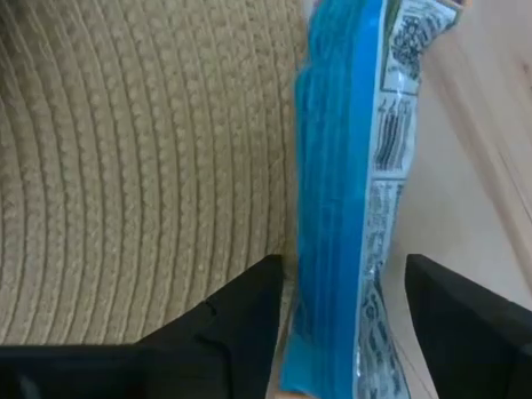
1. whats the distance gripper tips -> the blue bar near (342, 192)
I estimate 3.4 centimeters.
